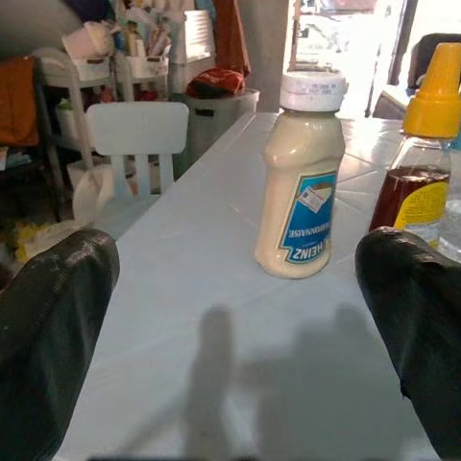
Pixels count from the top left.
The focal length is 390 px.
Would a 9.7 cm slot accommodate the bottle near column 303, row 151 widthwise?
yes

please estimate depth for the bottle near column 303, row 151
roughly 243 mm

